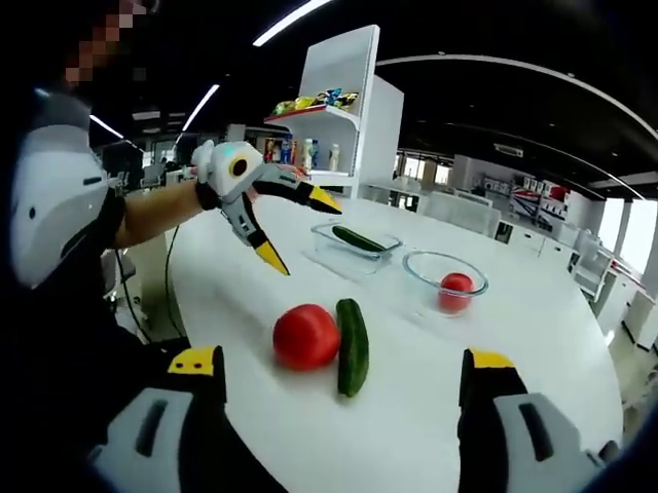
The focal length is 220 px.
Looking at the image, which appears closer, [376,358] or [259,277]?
[376,358]

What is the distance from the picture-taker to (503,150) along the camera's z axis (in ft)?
14.799

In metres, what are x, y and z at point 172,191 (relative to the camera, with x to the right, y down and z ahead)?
(-0.290, -0.094, 0.275)

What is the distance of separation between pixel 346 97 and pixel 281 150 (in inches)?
21.51

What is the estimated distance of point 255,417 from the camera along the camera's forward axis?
149mm

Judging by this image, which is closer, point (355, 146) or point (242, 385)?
point (242, 385)

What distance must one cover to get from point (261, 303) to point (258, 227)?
0.128 meters

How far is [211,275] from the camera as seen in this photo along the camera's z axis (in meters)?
0.371

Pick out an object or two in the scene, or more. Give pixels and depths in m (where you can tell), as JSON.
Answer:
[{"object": "large glossy red tomato", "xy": [305, 337], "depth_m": 0.203}, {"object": "round clear glass bowl", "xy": [445, 279]}, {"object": "long green cucumber", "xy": [353, 346], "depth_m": 0.231}, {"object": "rectangular clear glass box", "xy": [355, 247]}]

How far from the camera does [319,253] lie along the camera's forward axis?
1.759ft

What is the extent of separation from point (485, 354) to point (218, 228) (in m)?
0.730

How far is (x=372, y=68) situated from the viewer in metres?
1.077

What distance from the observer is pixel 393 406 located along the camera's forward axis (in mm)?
182

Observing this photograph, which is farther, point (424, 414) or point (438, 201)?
point (438, 201)

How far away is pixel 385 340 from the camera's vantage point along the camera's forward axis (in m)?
0.281

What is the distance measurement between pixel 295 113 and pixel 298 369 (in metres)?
1.355

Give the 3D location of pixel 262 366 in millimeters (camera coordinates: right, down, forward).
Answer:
(-94, 140, 214)

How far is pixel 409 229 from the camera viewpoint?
0.852 m
